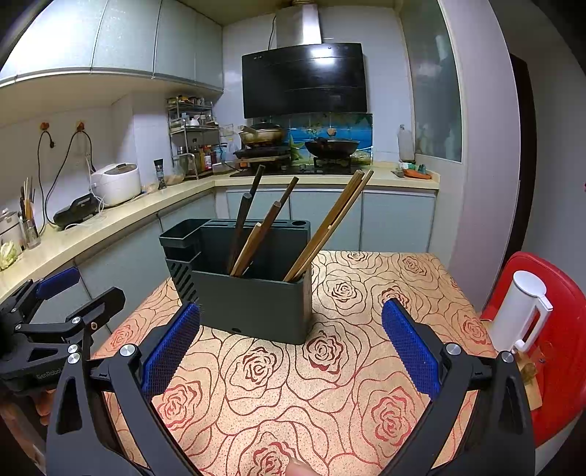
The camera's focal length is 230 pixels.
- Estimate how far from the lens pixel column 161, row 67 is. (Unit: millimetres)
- roughly 826 millimeters
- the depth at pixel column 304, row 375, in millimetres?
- roughly 255 millimeters
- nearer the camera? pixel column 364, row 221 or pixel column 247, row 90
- pixel column 364, row 221
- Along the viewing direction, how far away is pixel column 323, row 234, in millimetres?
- roughly 247 millimeters
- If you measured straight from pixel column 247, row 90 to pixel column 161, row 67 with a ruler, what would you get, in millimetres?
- roughly 662 millimeters
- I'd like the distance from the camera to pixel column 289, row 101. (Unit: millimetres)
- roughly 1312 millimeters
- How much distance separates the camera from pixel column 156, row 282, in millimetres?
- roughly 831 millimeters
